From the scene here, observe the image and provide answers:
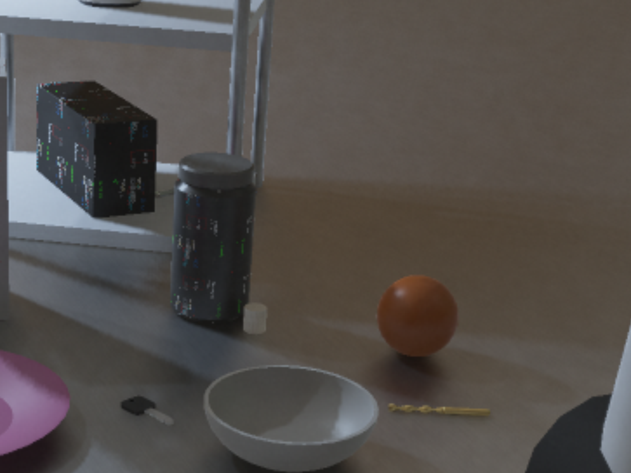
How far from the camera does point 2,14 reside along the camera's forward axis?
1230mm

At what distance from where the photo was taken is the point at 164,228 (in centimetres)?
130.5

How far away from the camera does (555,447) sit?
66.1cm

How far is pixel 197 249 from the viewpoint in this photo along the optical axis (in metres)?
1.108

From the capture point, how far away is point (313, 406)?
96.9cm

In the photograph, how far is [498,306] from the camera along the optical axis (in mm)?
1222

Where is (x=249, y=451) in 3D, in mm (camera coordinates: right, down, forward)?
(-44, 142, 874)

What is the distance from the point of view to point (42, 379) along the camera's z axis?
3.191ft

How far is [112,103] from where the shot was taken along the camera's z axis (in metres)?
1.364

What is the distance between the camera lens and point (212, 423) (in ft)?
2.924
